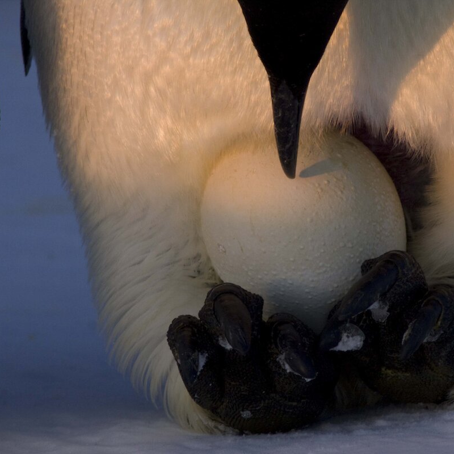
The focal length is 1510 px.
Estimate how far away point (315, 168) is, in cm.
62.4
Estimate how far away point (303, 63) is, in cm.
55.8
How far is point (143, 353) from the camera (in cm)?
65.7
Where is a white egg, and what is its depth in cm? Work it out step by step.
Pixel: (300, 222)
Endpoints: (204, 236), (400, 206)
Apparent size = sqrt((400 - 204)^2 + (236 - 206)^2) = 198 px
Real size: about 8.2 cm
Depth = focal length * real size / apparent size = 1510 * 8.2 / 198 = 62.5 cm
